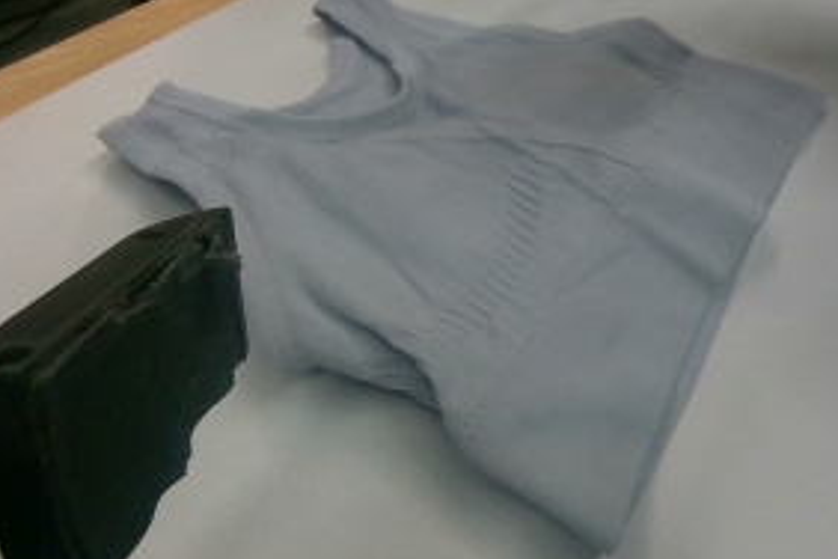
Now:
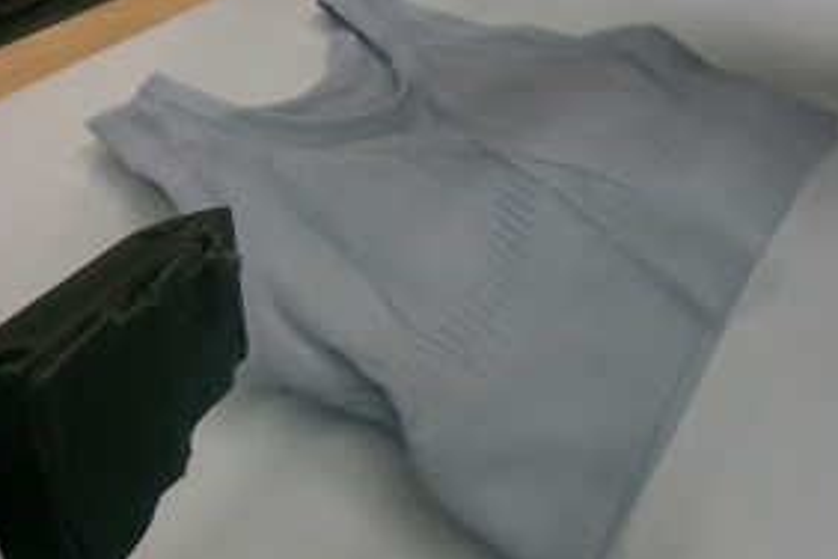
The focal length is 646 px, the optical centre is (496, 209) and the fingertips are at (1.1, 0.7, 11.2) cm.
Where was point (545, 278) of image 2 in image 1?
[558, 252]
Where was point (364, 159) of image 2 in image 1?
[376, 150]
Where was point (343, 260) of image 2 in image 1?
[364, 243]
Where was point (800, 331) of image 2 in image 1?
[804, 294]
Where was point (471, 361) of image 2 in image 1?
[494, 331]
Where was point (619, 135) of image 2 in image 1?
[617, 119]
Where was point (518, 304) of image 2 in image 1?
[535, 277]
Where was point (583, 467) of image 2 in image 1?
[609, 424]
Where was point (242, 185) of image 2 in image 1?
[259, 179]
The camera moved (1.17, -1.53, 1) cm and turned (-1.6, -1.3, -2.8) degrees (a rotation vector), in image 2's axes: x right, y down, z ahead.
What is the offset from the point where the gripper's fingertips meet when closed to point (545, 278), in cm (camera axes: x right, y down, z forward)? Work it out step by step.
Match in image 1: (558, 252)
Lens distortion: small
With the camera's turn undone = (558, 252) rotated by (1.6, 1.3, 2.8) degrees = (571, 237)
Shift in y = 237 - 278 = -41 px
Pixels from centre = 237 - 209 = 28 px
Depth = (focal length × move down - pixels from centre × move ahead) / shift = (646 × (-1.53) - 28 × 1) / (-41) = (-988.38 - 28) / (-41) = -1016.38 / (-41) = 24.8 cm
Right of the camera = (x - centre x) × depth / focal length = (545 - 496) × 24.8 / 646 = 1.9 cm
Down from the camera = (y - centre y) × depth / focal length = (278 - 209) × 24.8 / 646 = 2.6 cm
Offset = (right, down, depth) - fingertips = (1.9, 2.6, 24.8) - (1.1, 0.7, 11.2) = (0.8, 1.9, 13.6) cm
Would the fingertips close on that exact spot? no
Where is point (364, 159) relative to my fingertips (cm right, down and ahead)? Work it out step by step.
Match in image 1: (376, 150)
Lens distortion: small
With the camera's turn undone = (376, 150) rotated by (1.6, 1.3, 2.8) degrees = (394, 127)
Shift in y = 127 - 159 = -32 px
Pixels from centre = 127 - 209 = -82 px
Depth = (focal length × move down - pixels from centre × move ahead) / shift = (646 × (-1.53) - (-82) × 1) / (-32) = (-988.38 - (-82)) / (-32) = -906.38 / (-32) = 28.3 cm
Right of the camera = (x - centre x) × depth / focal length = (364 - 496) × 28.3 / 646 = -5.8 cm
Down from the camera = (y - centre y) × depth / focal length = (159 - 209) × 28.3 / 646 = -2.2 cm
Offset = (right, down, depth) - fingertips = (-5.8, -2.2, 28.3) - (1.1, 0.7, 11.2) = (-6.9, -2.9, 17.1) cm
Would the fingertips close on that exact spot? no
